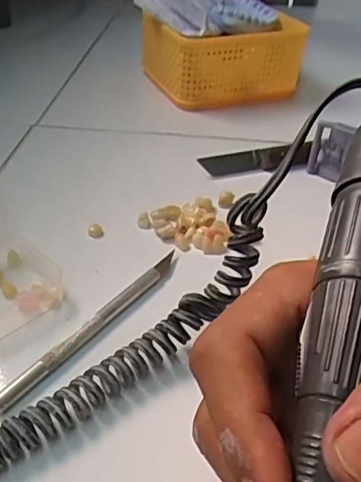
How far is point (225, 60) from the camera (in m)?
0.480
